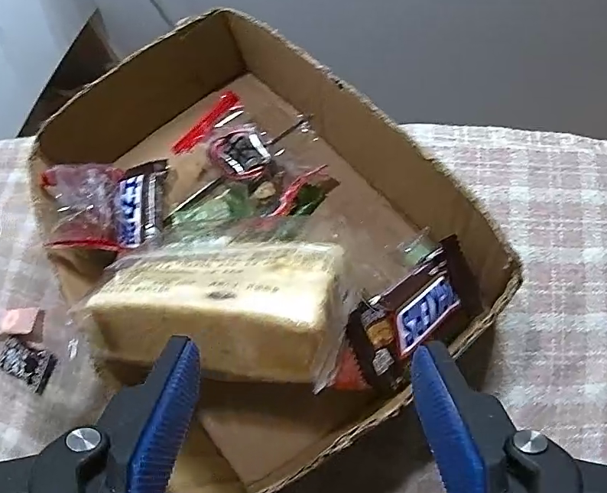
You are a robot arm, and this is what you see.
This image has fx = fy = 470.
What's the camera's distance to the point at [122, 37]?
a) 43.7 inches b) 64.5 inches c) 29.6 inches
c

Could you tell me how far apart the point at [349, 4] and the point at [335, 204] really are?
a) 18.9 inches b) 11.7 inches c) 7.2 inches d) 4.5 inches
a

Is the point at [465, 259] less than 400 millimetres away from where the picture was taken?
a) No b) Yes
b

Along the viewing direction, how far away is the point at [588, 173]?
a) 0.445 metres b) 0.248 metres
b

